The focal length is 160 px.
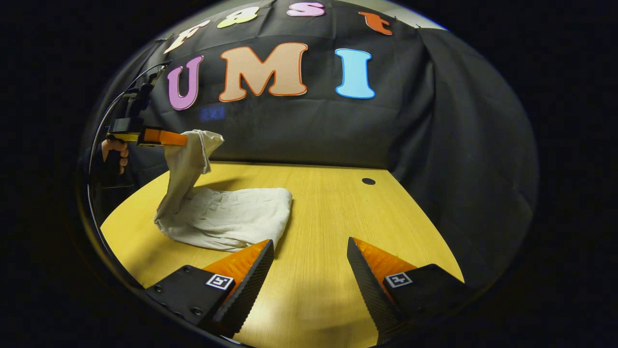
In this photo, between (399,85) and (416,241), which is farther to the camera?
(399,85)

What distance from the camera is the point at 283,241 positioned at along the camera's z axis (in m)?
0.30

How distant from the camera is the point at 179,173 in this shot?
0.936 ft

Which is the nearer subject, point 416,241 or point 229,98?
point 416,241

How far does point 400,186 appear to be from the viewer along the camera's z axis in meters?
0.53

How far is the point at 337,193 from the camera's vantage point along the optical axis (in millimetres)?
490

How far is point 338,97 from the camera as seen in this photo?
20.78 inches

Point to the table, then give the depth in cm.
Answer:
(338, 203), 44.2 cm

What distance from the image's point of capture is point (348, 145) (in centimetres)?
62.6

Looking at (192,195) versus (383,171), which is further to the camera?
(383,171)

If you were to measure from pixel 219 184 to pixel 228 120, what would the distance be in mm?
322

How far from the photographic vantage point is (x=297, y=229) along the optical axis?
337 millimetres

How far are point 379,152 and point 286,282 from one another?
636 mm

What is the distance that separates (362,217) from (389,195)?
0.560ft

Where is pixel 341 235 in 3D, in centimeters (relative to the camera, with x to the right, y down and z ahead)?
(7.1, 14.6, 32.3)

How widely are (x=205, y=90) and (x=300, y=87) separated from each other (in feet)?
1.39

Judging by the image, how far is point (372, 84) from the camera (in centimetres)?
47.5

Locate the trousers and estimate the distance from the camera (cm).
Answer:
(227,217), 31.8 cm

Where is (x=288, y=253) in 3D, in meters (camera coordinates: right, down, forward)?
(-0.043, 0.169, 0.273)
